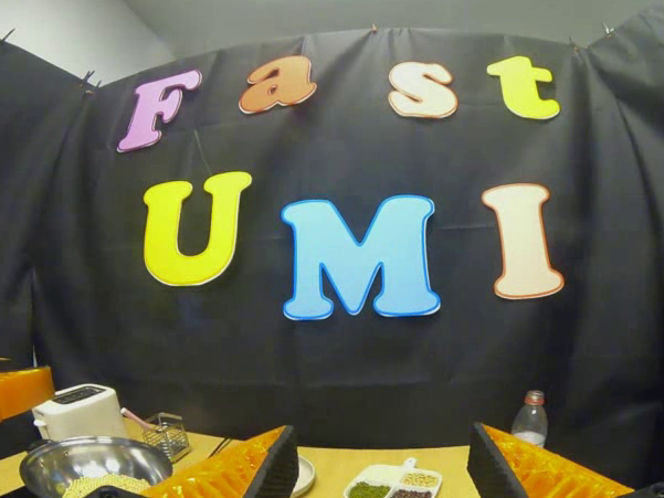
(1) Hey, which is nearer the camera, the surface at [99, 338] or the divided dish @ [393, 488]? Answer in a sentence.
Solution: Between the surface at [99, 338] and the divided dish @ [393, 488], the lens is nearest to the divided dish @ [393, 488].
(2) quick check: the surface at [523, 342] or the surface at [412, 99] closer to cam? Answer in a sentence.
Solution: In the depth comparison of the surface at [523, 342] and the surface at [412, 99], the closer one is the surface at [523, 342].
(3) what is distance of the surface at [175, 345] to the camera
In centimeters, please. No need to be exact. Answer in a sentence.
Solution: From the lens, the surface at [175, 345] is about 84 cm away.
(4) Estimate the real-world distance between the surface at [175, 345] and the divided dish @ [393, 488]. In centimeters, please. No need to be exact. Answer in a sentence.
Solution: A straight line from the surface at [175, 345] to the divided dish @ [393, 488] would be 66 cm long.
(5) depth of the surface at [341, 353]
In centimeters, please. No need to be exact. Answer in a sentence.
Solution: From the lens, the surface at [341, 353] is about 77 cm away.
(6) Give me the depth of the surface at [259, 215]. In centimeters, please. No need to be exact. Answer in a sentence.
Solution: The picture puts the surface at [259, 215] at a depth of 86 cm.
